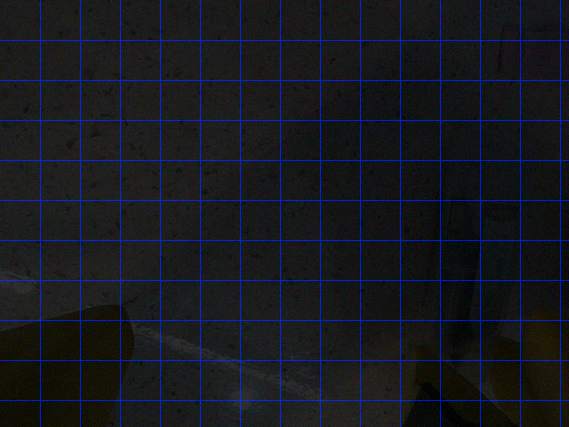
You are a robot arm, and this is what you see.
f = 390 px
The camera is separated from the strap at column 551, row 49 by 22.1 centimetres.
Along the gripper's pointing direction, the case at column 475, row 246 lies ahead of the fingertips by 10.0 centimetres.
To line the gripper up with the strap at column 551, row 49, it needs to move 12.8 centimetres to the right.
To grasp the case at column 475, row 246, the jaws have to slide right.
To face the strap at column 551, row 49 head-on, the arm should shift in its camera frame up.
